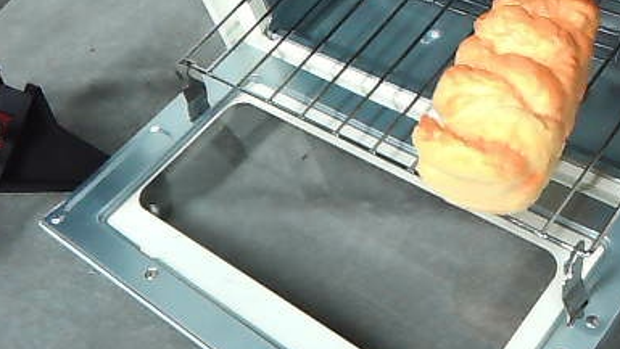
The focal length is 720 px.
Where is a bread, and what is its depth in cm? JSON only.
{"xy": [498, 126], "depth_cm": 28.2}
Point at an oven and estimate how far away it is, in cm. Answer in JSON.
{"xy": [422, 330], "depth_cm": 37.9}
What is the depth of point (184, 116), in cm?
44.6
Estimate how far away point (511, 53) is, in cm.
30.2
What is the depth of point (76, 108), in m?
0.530
